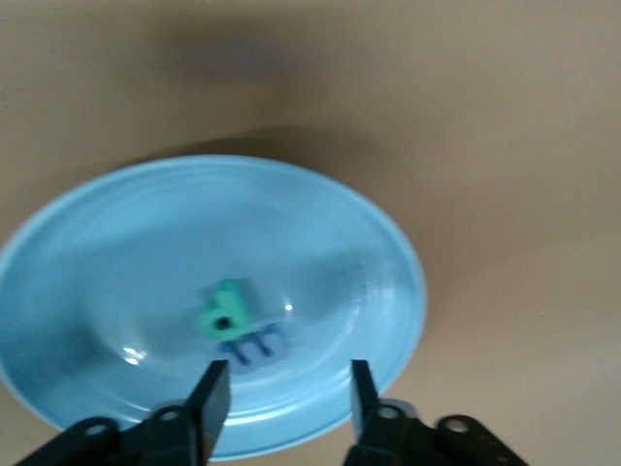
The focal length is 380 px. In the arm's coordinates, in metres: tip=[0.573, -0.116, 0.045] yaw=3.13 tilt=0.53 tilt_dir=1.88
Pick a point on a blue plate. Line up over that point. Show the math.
Blue plate: at (368, 244)
Spot straight below the gripper: (278, 309)
Gap right in the picture: about 0.045 m
Gap up in the picture: about 0.041 m
Picture right, in the arm's axes = (cos(yaw), sin(yaw)) = (cos(3.13), sin(3.13)) = (-1.000, 0.012)
Picture up, in the arm's axes = (-sin(yaw), cos(yaw)) = (-0.012, -1.000)
Move = gap right * picture right + gap up * picture up = 0.045 * (-1.000, 0.012) + 0.041 * (-0.012, -1.000) = (-0.045, -0.040) m
New position = tip + move = (0.573, -0.116) + (-0.045, -0.040) = (0.528, -0.156) m
Distance to move = sqrt((-0.045)^2 + (-0.040)^2) = 0.060 m
Already lined up (within 0.02 m)? 0.060 >= 0.02, so no
